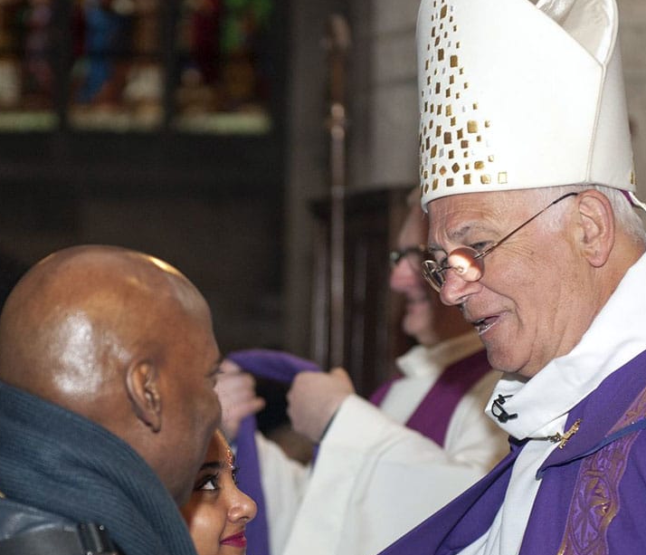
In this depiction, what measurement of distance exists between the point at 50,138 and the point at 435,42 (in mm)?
8969

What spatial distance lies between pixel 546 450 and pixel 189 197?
8.91 metres

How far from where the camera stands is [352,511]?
12.6 feet

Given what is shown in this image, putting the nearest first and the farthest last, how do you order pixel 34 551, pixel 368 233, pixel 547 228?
1. pixel 34 551
2. pixel 547 228
3. pixel 368 233

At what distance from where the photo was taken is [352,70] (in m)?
8.18

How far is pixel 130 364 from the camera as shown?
1.54m

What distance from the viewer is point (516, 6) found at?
8.82 ft

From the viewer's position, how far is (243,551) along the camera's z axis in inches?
92.4

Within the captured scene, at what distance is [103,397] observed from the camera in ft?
5.03

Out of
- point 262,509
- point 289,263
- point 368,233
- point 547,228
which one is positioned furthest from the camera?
point 289,263

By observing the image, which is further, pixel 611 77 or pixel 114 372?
pixel 611 77

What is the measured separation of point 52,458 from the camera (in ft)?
4.93

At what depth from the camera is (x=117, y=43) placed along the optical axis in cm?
1175

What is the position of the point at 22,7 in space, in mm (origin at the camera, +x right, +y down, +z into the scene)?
(-2425, -2171, 11762)

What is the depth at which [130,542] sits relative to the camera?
1510mm

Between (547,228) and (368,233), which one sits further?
(368,233)

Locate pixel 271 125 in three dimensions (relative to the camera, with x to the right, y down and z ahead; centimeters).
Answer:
(-40, -120, 1148)

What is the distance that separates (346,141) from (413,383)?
3.75 metres

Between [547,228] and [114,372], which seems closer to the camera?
[114,372]

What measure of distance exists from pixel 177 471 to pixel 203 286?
9620 mm

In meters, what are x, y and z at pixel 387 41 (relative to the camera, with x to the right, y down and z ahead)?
(0.26, -0.93, 5.71)

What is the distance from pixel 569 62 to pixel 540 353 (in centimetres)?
55

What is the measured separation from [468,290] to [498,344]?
113 millimetres
